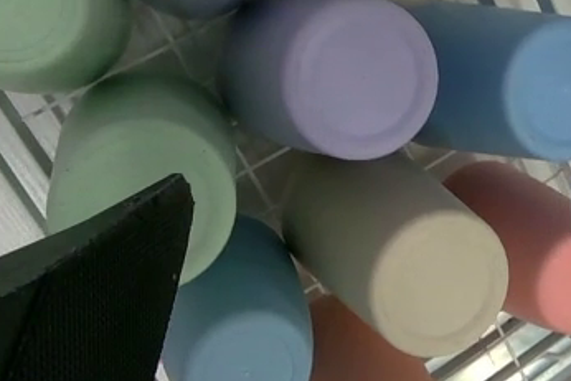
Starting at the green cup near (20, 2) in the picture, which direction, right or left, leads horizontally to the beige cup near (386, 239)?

right

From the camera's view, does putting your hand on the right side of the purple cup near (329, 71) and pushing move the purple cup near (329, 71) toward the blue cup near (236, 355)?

yes

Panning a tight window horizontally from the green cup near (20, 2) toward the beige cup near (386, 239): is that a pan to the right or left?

right

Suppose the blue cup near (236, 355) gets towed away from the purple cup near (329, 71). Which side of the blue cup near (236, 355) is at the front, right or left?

left

